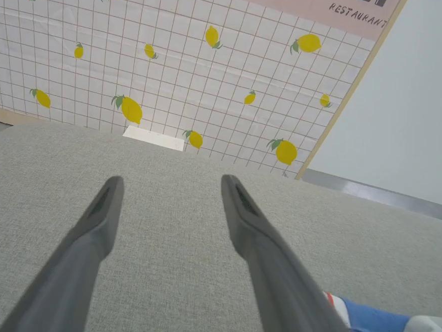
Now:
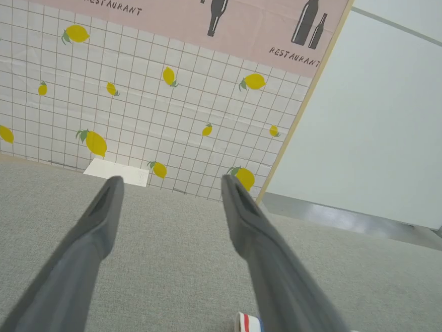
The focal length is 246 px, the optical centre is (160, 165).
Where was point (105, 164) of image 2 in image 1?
[140, 132]
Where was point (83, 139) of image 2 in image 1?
[118, 105]
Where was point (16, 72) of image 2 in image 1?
[52, 33]
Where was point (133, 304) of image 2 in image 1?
[195, 270]
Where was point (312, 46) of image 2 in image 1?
[380, 2]
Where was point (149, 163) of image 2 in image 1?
[185, 133]
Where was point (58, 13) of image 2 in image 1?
out of view
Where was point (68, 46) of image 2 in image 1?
[105, 3]
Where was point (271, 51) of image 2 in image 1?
[331, 7]
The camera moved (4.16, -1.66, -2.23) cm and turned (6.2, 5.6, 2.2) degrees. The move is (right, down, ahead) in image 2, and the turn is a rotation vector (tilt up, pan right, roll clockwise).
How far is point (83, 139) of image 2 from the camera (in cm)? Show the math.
Same point in image 1: (118, 105)
Lens distortion: small
Corrected for the turn = (118, 105) rotated by (-6.2, -5.6, -2.2) degrees = (92, 134)
Shift in x = 92 − 83 = 9 px, too small to triangulate
Depth by eye ≈ 93.3 cm
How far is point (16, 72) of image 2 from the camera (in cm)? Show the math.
Same point in image 1: (52, 33)
Lens distortion: small
Corrected for the turn = (52, 33) rotated by (-6.2, -5.6, -2.2) degrees = (24, 65)
Shift in x = 24 − 16 = 8 px, too small to triangulate
Depth by eye ≈ 83.5 cm
